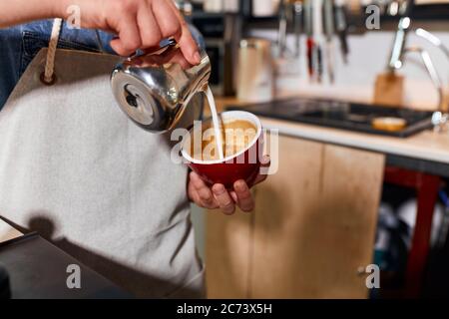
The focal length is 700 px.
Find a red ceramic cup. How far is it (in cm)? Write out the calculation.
Pixel: (231, 162)
Edges: (201, 176), (261, 134)
Apparent size = sqrt((261 - 201)^2 + (176 - 134)^2) = 73 px
Physical size ≈ 8.3 cm
Depth = focal length * physical size / apparent size = 700 * 8.3 / 73 = 79.6 cm
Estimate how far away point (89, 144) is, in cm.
80.3
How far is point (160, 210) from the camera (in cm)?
88.2
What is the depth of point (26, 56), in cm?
76.3
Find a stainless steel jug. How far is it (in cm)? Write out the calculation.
Pixel: (159, 86)
Edges: (119, 105), (210, 62)
Apparent size = sqrt((210 - 119)^2 + (105 - 62)^2) = 101 px
Physical size ≈ 9.8 cm
Depth = focal length * physical size / apparent size = 700 * 9.8 / 101 = 67.9 cm
